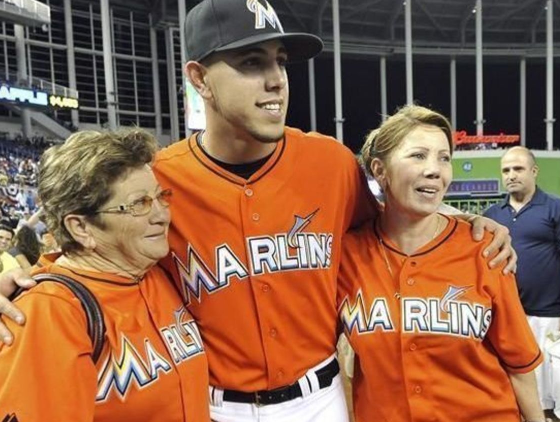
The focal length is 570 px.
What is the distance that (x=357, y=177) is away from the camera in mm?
2236

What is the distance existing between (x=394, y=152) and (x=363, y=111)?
116 ft

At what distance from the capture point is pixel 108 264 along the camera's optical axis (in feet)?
5.44

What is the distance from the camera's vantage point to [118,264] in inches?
65.7

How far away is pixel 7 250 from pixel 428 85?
34.5 metres

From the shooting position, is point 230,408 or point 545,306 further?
point 545,306

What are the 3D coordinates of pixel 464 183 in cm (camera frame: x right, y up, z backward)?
(924, 136, -2897)

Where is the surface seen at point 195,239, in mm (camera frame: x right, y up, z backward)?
(-287, -97, -1946)

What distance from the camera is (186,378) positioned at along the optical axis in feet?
5.37

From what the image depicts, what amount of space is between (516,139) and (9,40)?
26.5 m

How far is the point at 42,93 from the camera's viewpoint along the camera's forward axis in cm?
2291

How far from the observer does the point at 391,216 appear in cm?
213

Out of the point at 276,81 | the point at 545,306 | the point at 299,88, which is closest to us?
the point at 276,81

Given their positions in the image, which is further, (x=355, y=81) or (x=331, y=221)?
(x=355, y=81)

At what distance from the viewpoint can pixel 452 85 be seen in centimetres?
3624

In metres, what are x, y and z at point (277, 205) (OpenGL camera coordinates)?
(-0.01, 0.02, -1.99)

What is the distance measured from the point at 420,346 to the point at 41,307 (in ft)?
3.92

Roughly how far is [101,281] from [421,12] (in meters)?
36.5

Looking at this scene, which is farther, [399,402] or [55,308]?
[399,402]

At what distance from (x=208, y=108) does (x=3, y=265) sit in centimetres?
479

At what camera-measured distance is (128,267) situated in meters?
1.68

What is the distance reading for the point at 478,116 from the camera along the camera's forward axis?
31859 millimetres

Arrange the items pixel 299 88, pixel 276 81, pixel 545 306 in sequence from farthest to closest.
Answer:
pixel 299 88, pixel 545 306, pixel 276 81
